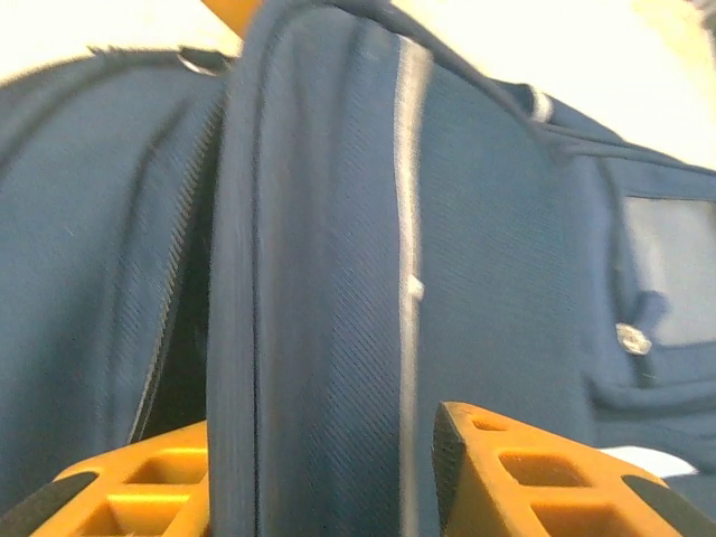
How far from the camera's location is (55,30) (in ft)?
0.638

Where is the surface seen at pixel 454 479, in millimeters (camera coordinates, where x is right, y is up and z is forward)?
(17, -38, 77)

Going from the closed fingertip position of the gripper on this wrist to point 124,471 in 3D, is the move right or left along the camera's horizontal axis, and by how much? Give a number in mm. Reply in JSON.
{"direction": "left", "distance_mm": 36}

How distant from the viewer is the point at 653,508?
0.186 ft

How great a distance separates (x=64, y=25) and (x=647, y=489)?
263 mm

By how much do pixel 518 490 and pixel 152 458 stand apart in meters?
0.056

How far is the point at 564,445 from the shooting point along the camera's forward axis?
0.073 m

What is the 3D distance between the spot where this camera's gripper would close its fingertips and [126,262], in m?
0.068

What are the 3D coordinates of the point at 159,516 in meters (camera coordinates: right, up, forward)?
(-0.028, -0.035, 0.060)

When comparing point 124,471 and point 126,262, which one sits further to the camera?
point 126,262

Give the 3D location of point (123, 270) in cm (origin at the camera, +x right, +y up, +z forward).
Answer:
(-5.6, -0.1, 10.3)

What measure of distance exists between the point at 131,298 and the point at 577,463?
0.097 metres

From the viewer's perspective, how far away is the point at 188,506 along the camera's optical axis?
5.7cm

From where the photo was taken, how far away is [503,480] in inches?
2.47

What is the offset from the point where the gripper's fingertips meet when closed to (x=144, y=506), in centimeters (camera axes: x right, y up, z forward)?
(-3.0, 0.3, -3.4)

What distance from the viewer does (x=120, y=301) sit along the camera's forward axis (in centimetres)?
10.3

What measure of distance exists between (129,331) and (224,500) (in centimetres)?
5.8

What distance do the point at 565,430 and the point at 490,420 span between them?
0.321 ft

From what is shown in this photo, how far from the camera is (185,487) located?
61 mm

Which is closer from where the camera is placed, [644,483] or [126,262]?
[644,483]

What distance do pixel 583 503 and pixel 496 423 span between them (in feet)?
0.076

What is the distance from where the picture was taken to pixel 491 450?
71 mm

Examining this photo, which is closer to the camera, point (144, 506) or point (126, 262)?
point (144, 506)

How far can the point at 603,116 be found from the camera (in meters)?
0.383
